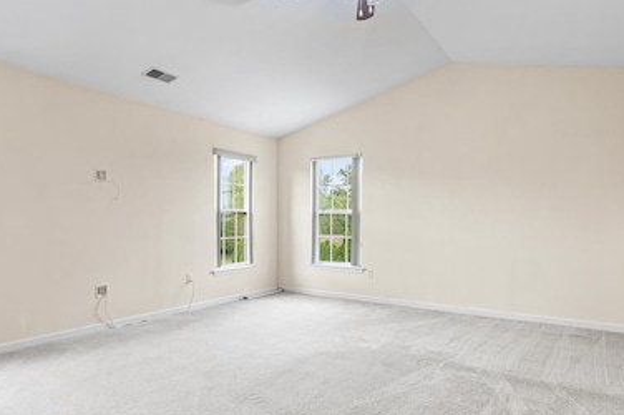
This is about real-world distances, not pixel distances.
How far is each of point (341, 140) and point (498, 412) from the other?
4.58m

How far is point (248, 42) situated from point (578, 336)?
173 inches

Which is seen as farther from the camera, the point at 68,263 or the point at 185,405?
the point at 68,263

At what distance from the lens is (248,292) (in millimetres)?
6790

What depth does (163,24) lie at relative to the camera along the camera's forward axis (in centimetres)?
388

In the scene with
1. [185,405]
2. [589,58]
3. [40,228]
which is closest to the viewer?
[185,405]

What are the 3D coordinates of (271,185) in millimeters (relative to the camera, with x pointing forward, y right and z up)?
(7335, -654, 343)

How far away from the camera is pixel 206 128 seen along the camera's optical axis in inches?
242

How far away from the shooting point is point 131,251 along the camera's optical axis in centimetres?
511

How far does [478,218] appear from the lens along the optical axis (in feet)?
19.3

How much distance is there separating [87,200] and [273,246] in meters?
3.25

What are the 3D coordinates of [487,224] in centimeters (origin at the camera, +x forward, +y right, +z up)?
(582, 209, -22)

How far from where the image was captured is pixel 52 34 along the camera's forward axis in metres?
3.70

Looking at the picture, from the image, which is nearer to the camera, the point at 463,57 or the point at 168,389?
the point at 168,389

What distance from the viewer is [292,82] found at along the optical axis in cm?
554

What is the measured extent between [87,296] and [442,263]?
419cm

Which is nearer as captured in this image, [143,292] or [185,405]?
[185,405]

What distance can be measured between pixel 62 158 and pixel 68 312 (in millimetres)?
1505

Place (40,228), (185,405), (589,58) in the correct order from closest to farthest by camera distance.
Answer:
1. (185,405)
2. (40,228)
3. (589,58)

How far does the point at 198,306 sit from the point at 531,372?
385 cm

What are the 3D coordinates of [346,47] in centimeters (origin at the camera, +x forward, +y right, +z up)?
(498, 34, 167)

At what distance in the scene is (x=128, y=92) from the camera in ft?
16.2

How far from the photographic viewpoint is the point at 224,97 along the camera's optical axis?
18.2 feet
